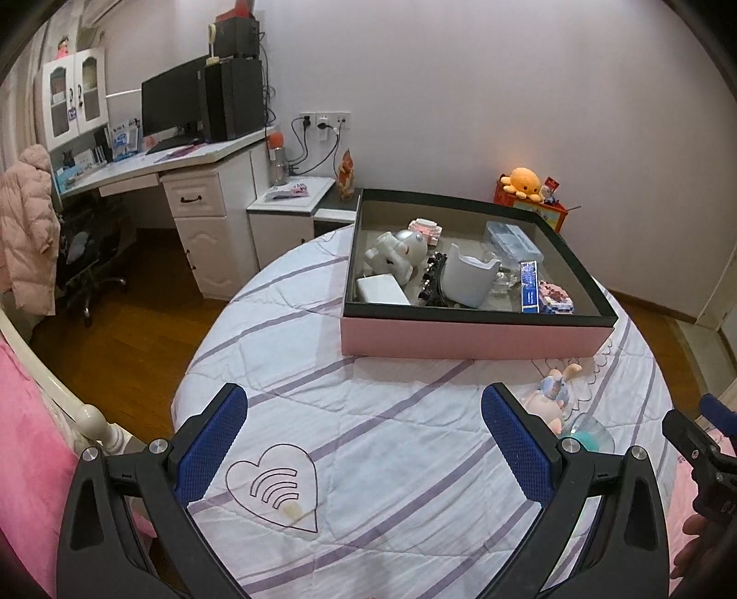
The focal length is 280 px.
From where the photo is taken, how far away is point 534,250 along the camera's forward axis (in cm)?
31.8

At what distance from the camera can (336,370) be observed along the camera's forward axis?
0.739ft

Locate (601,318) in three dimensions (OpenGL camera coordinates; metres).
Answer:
(0.231, -0.014, -0.201)

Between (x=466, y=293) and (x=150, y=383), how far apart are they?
1.229 m

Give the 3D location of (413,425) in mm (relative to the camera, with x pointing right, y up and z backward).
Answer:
(38, -89, -192)

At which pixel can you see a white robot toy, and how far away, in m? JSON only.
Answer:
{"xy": [395, 254], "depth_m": 0.273}

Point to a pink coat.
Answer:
(27, 231)

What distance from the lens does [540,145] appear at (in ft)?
3.284

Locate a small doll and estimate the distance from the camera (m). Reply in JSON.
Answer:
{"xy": [549, 390], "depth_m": 0.173}

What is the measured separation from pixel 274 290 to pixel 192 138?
124.7cm

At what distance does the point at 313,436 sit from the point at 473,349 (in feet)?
0.480

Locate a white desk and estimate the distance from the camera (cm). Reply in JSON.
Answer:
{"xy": [185, 184], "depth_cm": 85.6}

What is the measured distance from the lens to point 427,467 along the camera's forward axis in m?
0.168

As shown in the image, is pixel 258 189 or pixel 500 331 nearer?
pixel 500 331

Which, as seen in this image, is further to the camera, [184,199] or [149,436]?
[184,199]

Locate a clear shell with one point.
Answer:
(587,438)

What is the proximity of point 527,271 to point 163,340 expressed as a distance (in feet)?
4.532

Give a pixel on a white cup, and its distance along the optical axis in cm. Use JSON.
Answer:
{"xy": [470, 278], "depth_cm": 25.8}

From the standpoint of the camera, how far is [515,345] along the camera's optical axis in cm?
22.3

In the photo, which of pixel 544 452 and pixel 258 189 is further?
pixel 258 189

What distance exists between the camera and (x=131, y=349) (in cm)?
102.1

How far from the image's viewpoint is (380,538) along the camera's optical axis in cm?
13.0

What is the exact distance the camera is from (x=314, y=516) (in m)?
0.139
